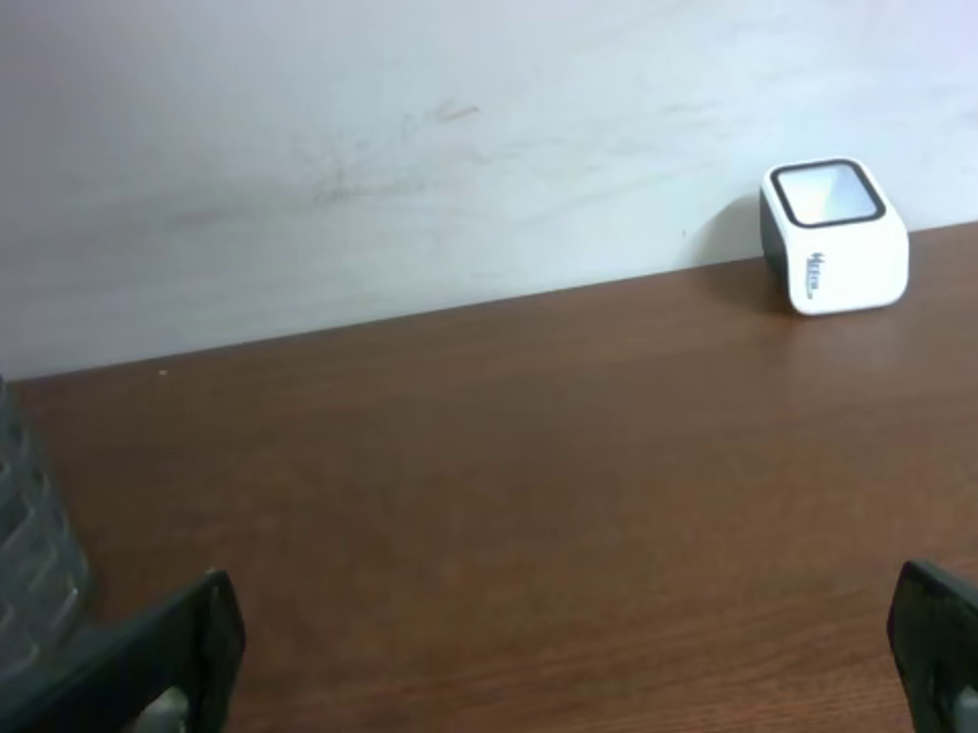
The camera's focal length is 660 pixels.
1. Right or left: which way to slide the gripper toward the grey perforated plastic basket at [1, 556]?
left
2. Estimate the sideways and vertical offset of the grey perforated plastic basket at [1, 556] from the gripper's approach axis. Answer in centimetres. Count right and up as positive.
[-23.4, -11.5]
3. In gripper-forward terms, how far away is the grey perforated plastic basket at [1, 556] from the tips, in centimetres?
13.5
